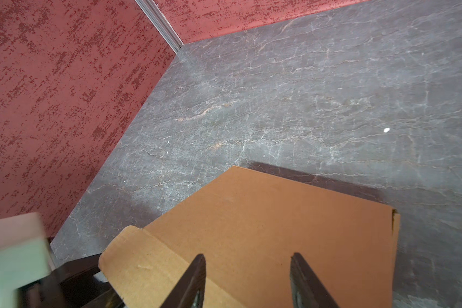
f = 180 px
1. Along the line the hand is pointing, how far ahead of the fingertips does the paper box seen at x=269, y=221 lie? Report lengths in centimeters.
7.0 cm.
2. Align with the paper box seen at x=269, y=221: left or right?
Right.
